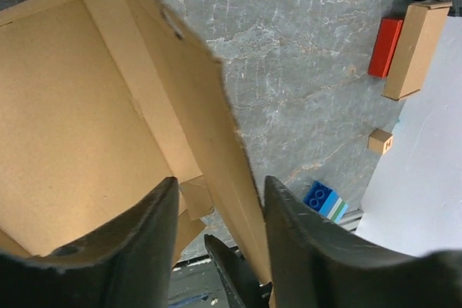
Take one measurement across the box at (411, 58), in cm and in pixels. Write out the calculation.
True span ≈ 13.1 cm
Endpoints: (398, 100), (430, 3)
Span in the image = sqrt((430 - 398)^2 + (100 - 3)^2) = 102 px
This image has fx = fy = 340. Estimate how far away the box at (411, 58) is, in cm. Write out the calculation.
Distance from the camera = focal length * true span / span in the image = 340 * 13.1 / 102 = 43.7 cm
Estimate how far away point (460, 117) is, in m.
0.621
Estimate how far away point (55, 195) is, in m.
0.259
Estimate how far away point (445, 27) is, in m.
0.634
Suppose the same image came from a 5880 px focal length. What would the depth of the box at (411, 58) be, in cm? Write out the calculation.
Distance from the camera = focal length * true span / span in the image = 5880 * 13.1 / 102 = 755.2 cm
